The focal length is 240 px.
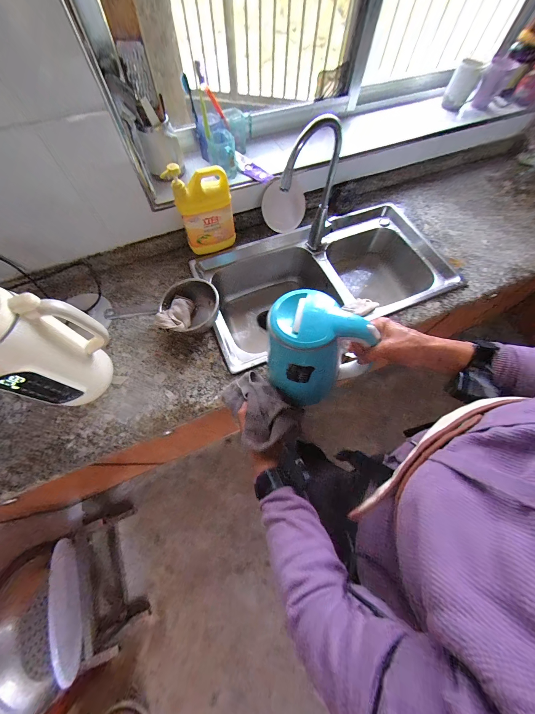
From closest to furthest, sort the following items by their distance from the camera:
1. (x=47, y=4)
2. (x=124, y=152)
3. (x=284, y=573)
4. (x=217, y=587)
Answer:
(x=284, y=573) < (x=47, y=4) < (x=124, y=152) < (x=217, y=587)

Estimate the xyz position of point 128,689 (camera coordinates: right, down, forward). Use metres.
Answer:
(-0.533, 1.267, 0.950)

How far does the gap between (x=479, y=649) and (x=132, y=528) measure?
1.406 meters

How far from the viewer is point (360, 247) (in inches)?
34.90

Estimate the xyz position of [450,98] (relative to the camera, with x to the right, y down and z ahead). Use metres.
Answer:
(0.762, -1.083, 1.002)

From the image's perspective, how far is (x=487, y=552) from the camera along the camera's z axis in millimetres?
169

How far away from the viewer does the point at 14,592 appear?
688mm

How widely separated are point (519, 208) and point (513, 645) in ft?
4.670

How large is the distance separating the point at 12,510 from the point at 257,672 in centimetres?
113.0

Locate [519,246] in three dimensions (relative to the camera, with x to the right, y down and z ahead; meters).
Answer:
(0.894, -0.394, 0.867)

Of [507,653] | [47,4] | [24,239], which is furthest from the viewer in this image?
[24,239]

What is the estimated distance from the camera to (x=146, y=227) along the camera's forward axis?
2.371 feet

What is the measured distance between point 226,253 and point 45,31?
1.677ft

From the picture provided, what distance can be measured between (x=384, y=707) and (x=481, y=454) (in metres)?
0.194

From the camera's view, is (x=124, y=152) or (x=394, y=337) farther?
(x=124, y=152)

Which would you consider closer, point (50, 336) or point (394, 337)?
point (394, 337)

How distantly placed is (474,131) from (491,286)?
716 mm

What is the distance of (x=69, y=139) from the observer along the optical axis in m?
0.535

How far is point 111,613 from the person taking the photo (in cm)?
101.9

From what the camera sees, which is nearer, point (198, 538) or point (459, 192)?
point (459, 192)

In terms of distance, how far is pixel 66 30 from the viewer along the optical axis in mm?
402

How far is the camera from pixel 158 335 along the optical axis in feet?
2.166

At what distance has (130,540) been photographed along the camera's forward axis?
1132mm
